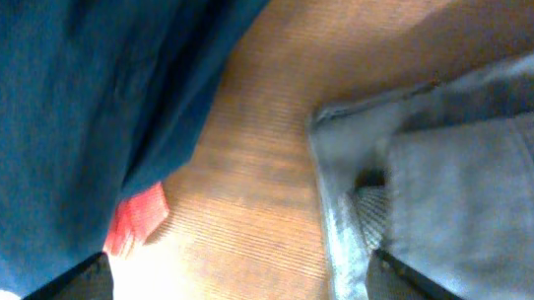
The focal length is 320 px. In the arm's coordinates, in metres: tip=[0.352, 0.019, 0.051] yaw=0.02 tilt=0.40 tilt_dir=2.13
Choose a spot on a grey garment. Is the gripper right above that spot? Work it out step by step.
Grey garment: pixel (472, 217)
Spot straight below the gripper: (267, 211)
Offset right in the picture ≈ 0.077 m
Offset up in the picture ≈ 0.010 m
Picture right, in the arm's axes = (cos(yaw), sin(yaw)) = (cos(0.02), sin(0.02)) = (1.000, 0.020)
Picture up, in the arm's axes = (-sin(yaw), cos(yaw)) = (-0.020, 1.000)
Move = offset right × picture right + offset up × picture up = 0.077 × (1.000, 0.020) + 0.010 × (-0.020, 1.000) = (0.077, 0.012) m
New position = tip + move = (0.352, 0.019) + (0.077, 0.012) = (0.429, 0.031) m
Length of the move = √(0.077² + 0.012²) = 0.078 m
Lined up (within 0.02 m)? 0.078 ≥ 0.02, so no
